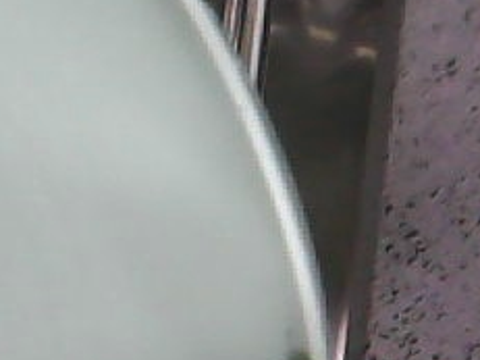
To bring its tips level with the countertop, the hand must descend 9.4 centimetres.
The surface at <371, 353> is 0.0 centimetres above the countertop.
